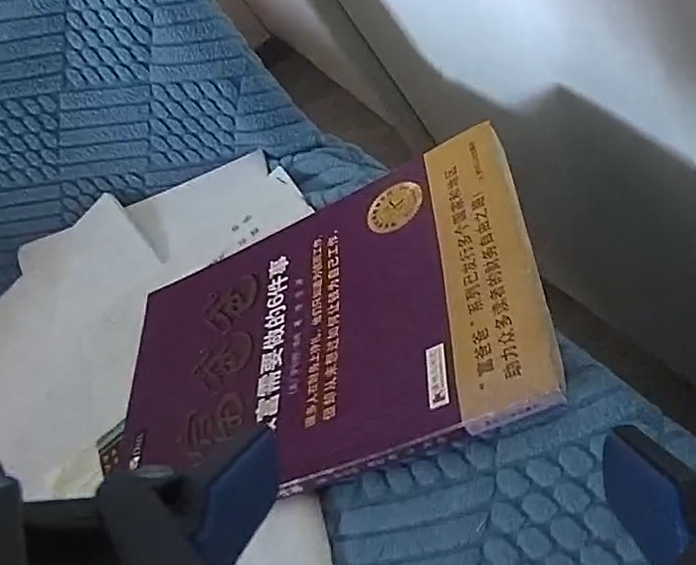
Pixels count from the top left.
- Estimate the camera's range to the surface at (435, 418). Reply in plain English.
- The picture puts the surface at (435, 418) at a depth of 0.249 m.
- Measure how far the surface at (90, 162) and the surface at (499, 66) are from each other. Reply in plain English.
- distance from the surface at (90, 162) to the surface at (499, 66) is roughly 0.265 m
- distance camera the surface at (90, 162)
Reply in plain English.
- The picture puts the surface at (90, 162) at a depth of 0.460 m.
- What's the distance to the surface at (559, 57) from the camera position? Reply in plain English.
- The distance from the camera to the surface at (559, 57) comes out to 0.325 m.
